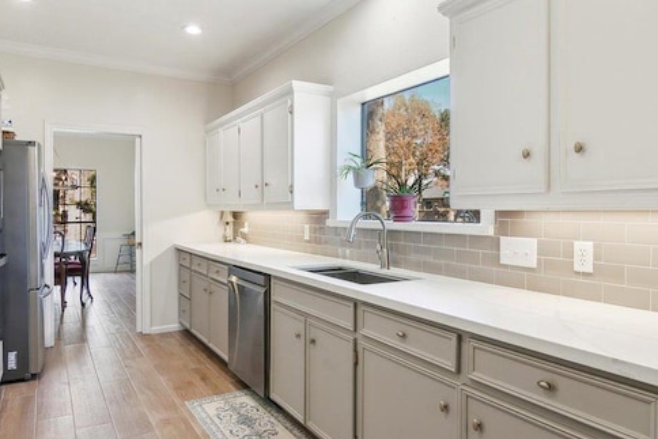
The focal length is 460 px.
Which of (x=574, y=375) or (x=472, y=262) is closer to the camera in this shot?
(x=574, y=375)

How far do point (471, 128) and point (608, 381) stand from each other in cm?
111

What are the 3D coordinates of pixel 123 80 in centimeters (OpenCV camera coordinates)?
(-208, -140, 449)

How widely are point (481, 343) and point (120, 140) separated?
29.9ft

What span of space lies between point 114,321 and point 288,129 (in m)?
3.36

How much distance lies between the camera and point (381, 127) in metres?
3.25

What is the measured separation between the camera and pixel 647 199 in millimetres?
1484

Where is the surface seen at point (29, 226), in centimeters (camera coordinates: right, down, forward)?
(-224, 5, 327)

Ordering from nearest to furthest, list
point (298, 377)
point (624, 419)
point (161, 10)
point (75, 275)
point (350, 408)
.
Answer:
point (624, 419), point (350, 408), point (298, 377), point (161, 10), point (75, 275)

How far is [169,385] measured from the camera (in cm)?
334

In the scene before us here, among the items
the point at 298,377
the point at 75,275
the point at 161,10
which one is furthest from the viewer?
the point at 75,275

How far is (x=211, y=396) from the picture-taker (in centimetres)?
317

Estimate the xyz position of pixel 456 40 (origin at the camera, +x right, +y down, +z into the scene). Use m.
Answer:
(0.55, -0.79, 2.09)

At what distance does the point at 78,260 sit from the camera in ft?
22.2

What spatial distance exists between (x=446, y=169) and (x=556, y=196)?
1.06 meters

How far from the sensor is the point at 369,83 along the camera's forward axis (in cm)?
306

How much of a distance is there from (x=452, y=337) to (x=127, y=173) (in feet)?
29.2

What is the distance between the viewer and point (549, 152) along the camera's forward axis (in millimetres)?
1741

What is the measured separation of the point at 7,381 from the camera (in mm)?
3274

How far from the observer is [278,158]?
3.53 metres

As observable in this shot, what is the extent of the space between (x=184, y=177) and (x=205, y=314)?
1.63m

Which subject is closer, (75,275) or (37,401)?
(37,401)

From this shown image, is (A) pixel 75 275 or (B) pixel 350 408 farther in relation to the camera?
(A) pixel 75 275
